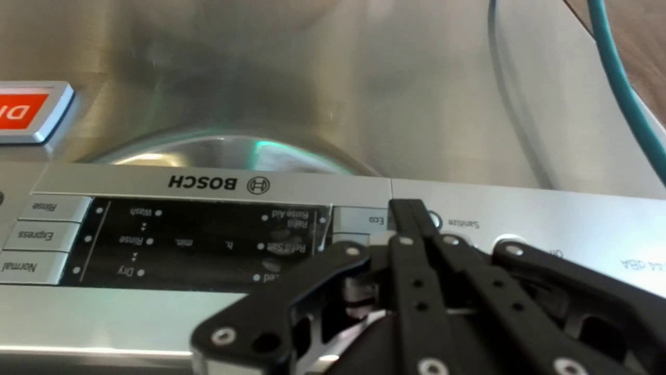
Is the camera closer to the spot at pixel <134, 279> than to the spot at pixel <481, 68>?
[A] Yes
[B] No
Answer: [A]
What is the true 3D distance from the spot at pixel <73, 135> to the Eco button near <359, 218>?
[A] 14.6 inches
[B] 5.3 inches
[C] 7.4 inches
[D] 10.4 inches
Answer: [C]
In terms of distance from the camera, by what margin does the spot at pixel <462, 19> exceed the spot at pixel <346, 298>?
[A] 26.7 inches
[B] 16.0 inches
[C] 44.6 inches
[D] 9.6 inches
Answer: [D]
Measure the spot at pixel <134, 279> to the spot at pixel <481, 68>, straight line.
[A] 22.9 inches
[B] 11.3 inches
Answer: [B]
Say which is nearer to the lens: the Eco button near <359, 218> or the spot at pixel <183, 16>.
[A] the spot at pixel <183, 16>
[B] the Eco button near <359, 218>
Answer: [B]
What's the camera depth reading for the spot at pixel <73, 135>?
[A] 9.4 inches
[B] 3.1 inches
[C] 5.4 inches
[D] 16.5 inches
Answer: [A]
